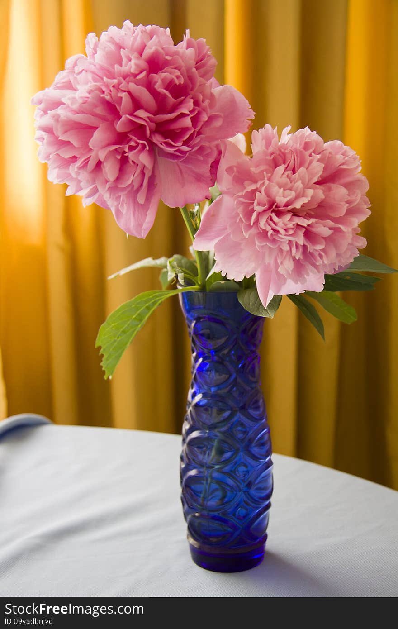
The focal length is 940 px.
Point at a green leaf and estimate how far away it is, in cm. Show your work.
Position in the image: (127, 326)
Edge pixels: (101, 364), (175, 288)
Apparent span = √((175 − 101)² + (364 − 288)²) = 106 px
Real span ≈ 8.0 cm
Distance from the camera = focal length × real span ÷ apparent span = 940 × 8.0 ÷ 106 = 70.9 cm
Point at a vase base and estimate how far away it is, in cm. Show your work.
Position in the image: (227, 559)
Edge pixels: (192, 559), (263, 558)
Apparent span = √((263 − 192)² + (559 − 558)²) = 71 px
Real span ≈ 5.6 cm
Distance from the camera = focal length × real span ÷ apparent span = 940 × 5.6 ÷ 71 = 74.1 cm
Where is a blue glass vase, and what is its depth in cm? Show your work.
Position in the image: (225, 436)
Edge pixels: (221, 293), (229, 570)
Apparent span = √((229 − 221)² + (570 − 293)²) = 277 px
Real span ≈ 21.2 cm
Distance from the camera = focal length × real span ÷ apparent span = 940 × 21.2 ÷ 277 = 71.9 cm
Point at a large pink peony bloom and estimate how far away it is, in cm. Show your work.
Position in the image: (138, 123)
Edge pixels: (49, 167), (228, 85)
Apparent span = √((228 − 49)² + (167 − 85)²) = 197 px
Real span ≈ 12.7 cm
Distance from the camera = focal length × real span ÷ apparent span = 940 × 12.7 ÷ 197 = 60.6 cm
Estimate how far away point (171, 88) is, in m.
0.598
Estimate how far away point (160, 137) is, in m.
0.599
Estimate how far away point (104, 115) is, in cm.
59.8
